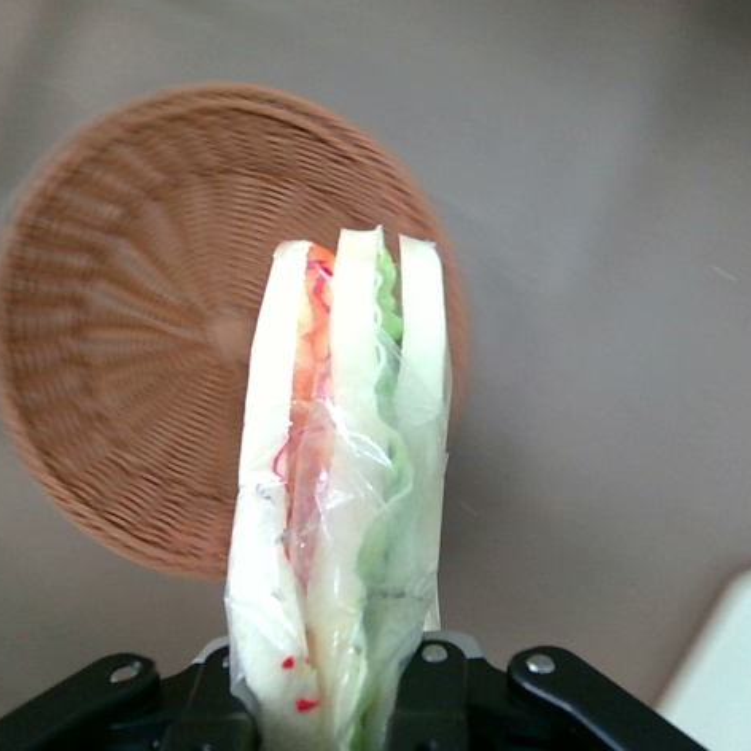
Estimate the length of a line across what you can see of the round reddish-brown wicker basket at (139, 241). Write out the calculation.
True span: about 28.8 cm
Edge pixels: (19, 450), (403, 171)
Span in the image = sqrt((403 - 19)^2 + (450 - 171)^2) = 475 px
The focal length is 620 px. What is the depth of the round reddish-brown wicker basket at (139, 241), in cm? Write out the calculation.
Distance from the camera = focal length * true span / span in the image = 620 * 28.8 / 475 = 37.6 cm
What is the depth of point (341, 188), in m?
0.386
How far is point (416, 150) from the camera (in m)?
0.406
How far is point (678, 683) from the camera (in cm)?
40.5
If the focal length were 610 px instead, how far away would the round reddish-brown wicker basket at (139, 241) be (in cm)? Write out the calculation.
Distance from the camera = focal length * true span / span in the image = 610 * 28.8 / 475 = 37.0 cm
